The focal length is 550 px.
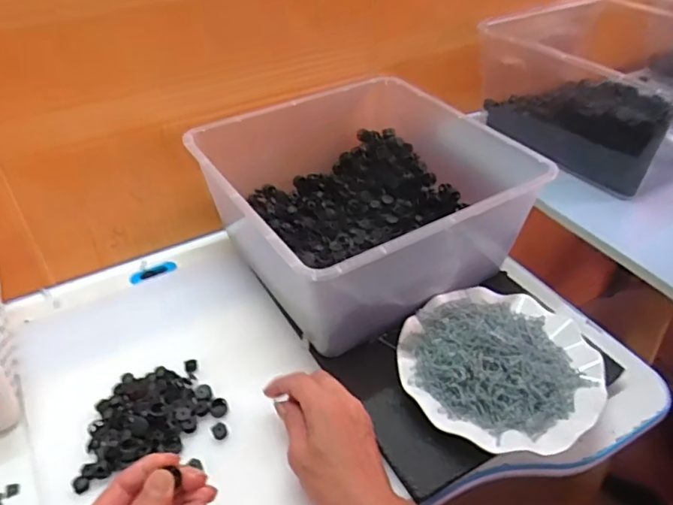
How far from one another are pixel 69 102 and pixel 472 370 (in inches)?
19.17

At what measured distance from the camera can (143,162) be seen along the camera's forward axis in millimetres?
653

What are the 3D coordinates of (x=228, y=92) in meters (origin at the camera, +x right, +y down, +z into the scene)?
(-0.133, -0.196, 0.679)

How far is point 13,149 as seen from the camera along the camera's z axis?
0.576 metres

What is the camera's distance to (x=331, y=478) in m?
0.415

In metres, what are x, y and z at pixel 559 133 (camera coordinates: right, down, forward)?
(0.294, -0.157, 0.728)

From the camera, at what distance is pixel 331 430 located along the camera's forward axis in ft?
1.398

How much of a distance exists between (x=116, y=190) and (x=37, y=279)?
0.145 meters

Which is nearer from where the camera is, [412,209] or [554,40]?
[412,209]

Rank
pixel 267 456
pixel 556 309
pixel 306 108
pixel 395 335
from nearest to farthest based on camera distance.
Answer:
pixel 267 456 < pixel 395 335 < pixel 556 309 < pixel 306 108

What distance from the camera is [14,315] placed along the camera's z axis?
631 millimetres

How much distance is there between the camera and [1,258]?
0.627m

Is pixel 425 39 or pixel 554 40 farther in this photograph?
pixel 554 40

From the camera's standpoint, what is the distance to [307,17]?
0.670 meters

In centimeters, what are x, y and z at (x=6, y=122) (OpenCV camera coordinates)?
(-33.3, -13.1, 55.8)

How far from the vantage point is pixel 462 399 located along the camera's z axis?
0.485m

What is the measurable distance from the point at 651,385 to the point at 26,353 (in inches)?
24.77

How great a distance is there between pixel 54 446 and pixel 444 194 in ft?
1.642

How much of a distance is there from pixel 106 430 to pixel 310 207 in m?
0.358

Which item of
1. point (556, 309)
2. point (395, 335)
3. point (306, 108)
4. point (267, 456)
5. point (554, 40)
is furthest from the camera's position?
point (554, 40)

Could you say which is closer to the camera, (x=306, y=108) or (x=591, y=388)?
(x=591, y=388)

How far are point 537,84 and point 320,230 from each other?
54.6cm

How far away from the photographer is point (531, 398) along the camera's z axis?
481mm
